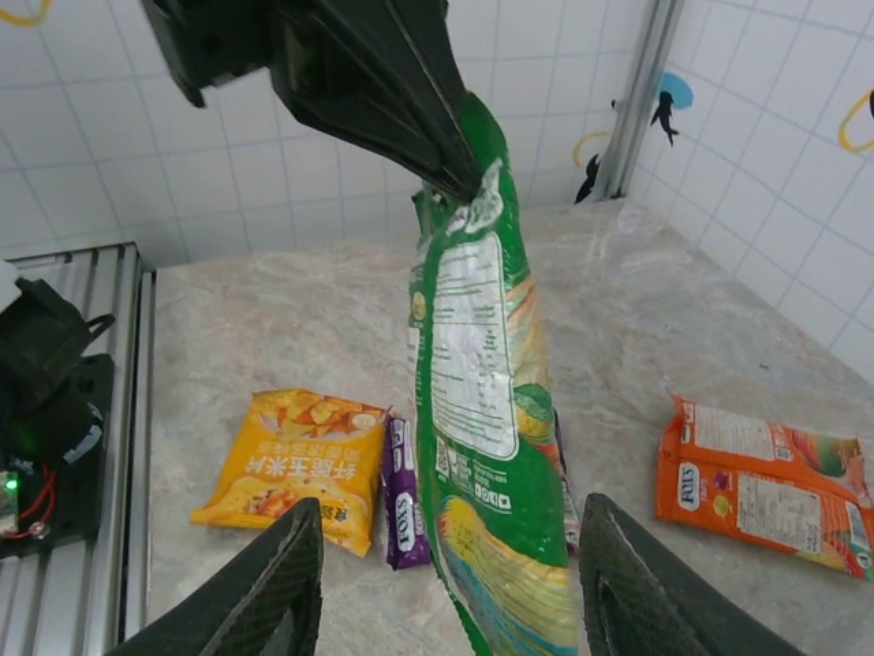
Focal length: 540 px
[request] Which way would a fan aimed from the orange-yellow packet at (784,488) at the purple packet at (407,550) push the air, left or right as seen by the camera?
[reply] Left
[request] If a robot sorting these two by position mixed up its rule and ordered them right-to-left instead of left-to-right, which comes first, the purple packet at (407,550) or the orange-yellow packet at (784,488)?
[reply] The orange-yellow packet
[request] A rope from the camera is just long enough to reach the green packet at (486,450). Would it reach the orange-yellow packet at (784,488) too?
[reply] No
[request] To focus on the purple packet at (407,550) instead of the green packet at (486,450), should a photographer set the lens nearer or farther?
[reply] Farther
